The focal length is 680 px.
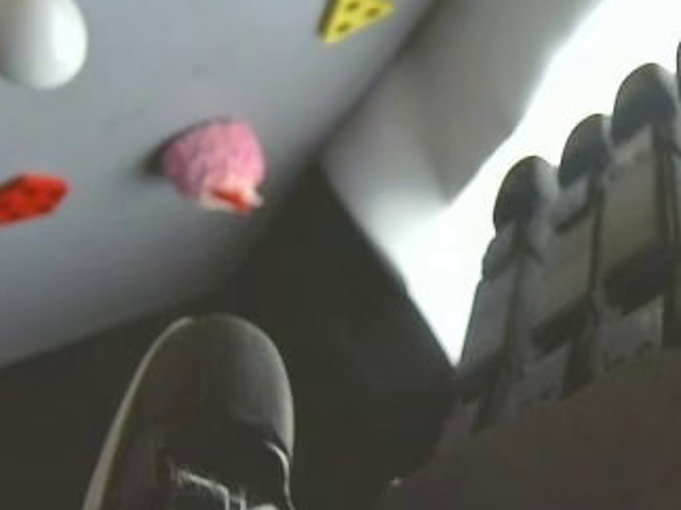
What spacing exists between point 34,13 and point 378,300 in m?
0.40

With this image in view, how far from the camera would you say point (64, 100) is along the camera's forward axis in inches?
15.49

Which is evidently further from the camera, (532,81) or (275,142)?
(275,142)

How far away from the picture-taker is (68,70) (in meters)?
0.32

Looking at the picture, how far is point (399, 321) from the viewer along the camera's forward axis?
2.083 feet

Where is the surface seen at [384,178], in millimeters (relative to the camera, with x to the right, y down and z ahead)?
(37, -64, 578)

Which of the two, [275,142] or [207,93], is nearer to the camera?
[207,93]

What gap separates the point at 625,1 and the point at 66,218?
14.95 inches

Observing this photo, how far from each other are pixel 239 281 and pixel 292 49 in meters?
0.37

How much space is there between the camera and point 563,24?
407 mm

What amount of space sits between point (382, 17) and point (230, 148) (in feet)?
0.43

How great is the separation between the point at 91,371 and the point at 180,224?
200 mm

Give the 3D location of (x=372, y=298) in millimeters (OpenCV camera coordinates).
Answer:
(30, 41, 653)

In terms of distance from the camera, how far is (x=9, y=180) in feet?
1.41

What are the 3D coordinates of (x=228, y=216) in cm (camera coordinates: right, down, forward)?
(-9.2, -3.3, 62.7)

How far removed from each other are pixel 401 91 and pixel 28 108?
25.3cm

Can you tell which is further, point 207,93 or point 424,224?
point 424,224

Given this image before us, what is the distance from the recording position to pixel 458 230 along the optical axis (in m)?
0.55

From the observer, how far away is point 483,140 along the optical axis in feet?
1.62

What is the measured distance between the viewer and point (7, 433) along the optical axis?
64.7 centimetres

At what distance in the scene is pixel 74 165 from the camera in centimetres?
45.0
